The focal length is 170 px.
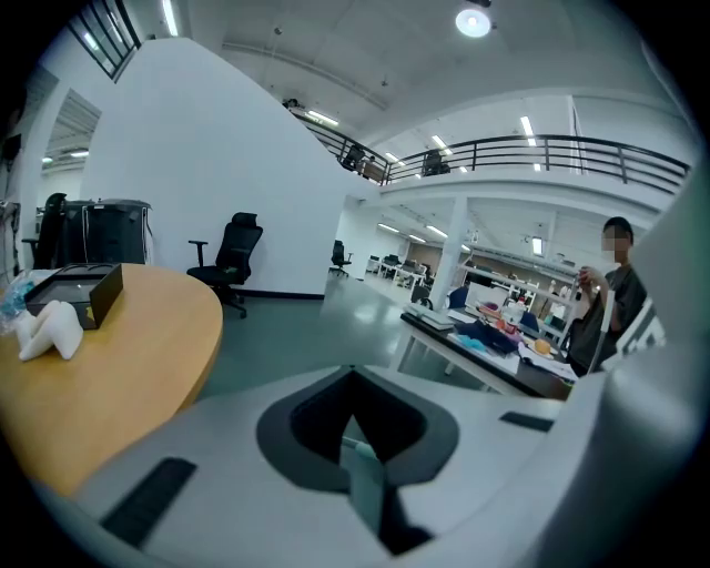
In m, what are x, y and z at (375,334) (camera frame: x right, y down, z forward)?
(0.269, 0.655, 2.087)

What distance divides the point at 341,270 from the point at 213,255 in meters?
4.342

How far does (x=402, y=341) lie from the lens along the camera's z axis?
706 mm

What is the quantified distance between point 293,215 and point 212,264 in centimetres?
121.4

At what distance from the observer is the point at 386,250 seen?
5869 mm

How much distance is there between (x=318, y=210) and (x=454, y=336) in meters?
2.329

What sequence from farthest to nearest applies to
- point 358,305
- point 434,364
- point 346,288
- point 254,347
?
point 346,288 > point 358,305 > point 434,364 > point 254,347

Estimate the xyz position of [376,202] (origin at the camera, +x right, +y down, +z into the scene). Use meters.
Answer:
(0.646, -2.383, 4.591)

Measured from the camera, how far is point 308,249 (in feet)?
7.812

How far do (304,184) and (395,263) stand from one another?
13.694 ft

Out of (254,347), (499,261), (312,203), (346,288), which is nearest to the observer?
(254,347)

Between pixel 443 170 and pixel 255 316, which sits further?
pixel 443 170

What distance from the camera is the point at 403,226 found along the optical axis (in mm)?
5418

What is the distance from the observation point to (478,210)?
269.9 cm

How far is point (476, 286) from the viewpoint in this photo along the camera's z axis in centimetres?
130.2

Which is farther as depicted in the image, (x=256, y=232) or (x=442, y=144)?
(x=442, y=144)

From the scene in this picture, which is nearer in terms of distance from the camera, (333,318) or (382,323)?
(333,318)

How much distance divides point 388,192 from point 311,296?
3.504 meters

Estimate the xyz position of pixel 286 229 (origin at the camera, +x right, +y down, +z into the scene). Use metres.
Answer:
(-0.915, -0.739, 2.109)

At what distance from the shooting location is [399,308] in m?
3.491

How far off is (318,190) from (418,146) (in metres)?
4.827

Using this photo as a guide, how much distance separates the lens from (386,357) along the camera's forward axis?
5.338 ft

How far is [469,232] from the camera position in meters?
2.702
